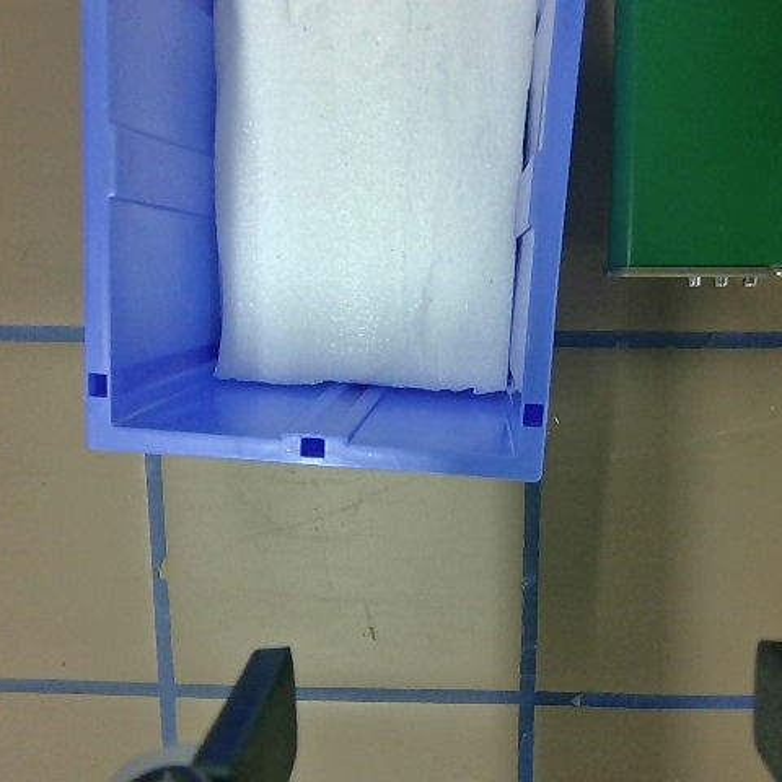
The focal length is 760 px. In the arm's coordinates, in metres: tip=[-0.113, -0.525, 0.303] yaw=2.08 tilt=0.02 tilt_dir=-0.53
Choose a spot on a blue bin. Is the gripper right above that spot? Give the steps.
Blue bin: pixel (157, 399)
Where the gripper would land: (498, 477)
Offset right in the image ≈ -0.163 m
Offset up in the image ≈ 0.034 m
Image right, in the arm's axes = (cos(yaw), sin(yaw)) = (cos(2.08), sin(2.08)) = (-0.487, 0.873)
Image up, in the arm's axes = (-sin(yaw), cos(yaw)) = (-0.873, -0.487)
Move = offset right × image right + offset up × image up = -0.163 × (-0.487, 0.873) + 0.034 × (-0.873, -0.487) = (0.050, -0.159) m
New position = tip + move = (-0.113, -0.525) + (0.050, -0.159) = (-0.063, -0.684) m
Distance to move = √(0.050² + (-0.159)²) = 0.167 m
Lined up (within 0.02 m)? 0.167 ≥ 0.02, so no
